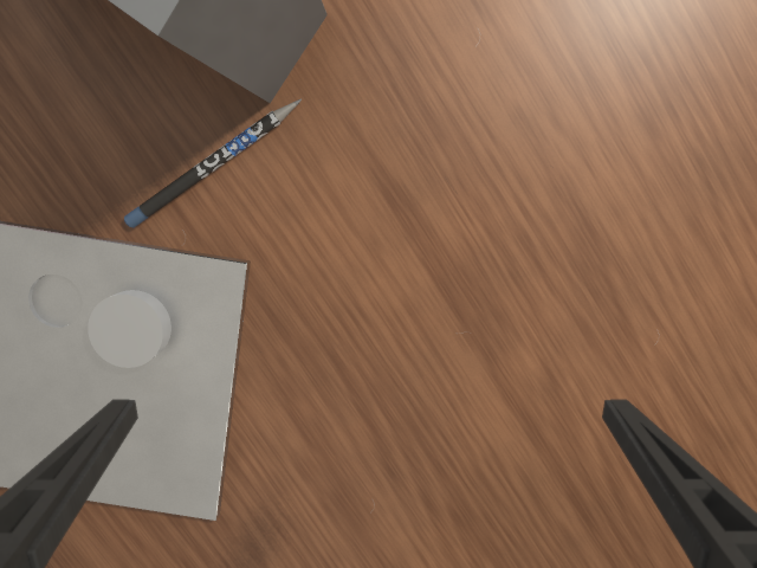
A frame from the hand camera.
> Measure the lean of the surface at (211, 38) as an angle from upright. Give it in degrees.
0 degrees
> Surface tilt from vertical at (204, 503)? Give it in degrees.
90 degrees
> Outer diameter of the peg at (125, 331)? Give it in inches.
1.4 in
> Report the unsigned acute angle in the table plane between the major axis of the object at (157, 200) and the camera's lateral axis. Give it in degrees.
34 degrees
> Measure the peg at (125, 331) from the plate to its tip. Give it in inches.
0.5 in
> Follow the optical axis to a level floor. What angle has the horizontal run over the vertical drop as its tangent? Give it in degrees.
10 degrees
